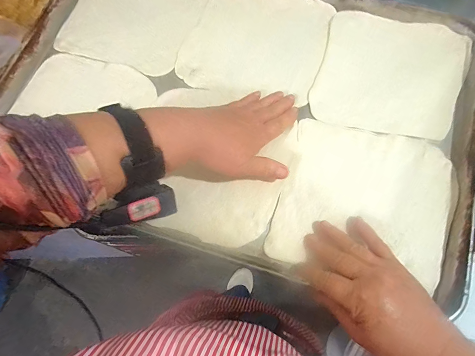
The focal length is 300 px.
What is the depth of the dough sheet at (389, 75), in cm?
39.4
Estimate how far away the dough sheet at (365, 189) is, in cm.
34.3
